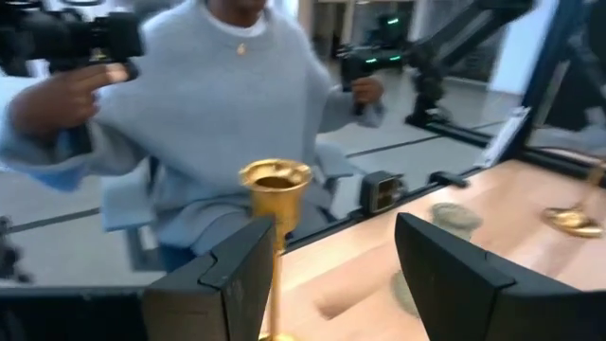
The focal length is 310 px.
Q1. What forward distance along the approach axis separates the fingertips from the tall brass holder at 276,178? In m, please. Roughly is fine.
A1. 0.04m

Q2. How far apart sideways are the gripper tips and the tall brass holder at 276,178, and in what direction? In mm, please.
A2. left by 24mm

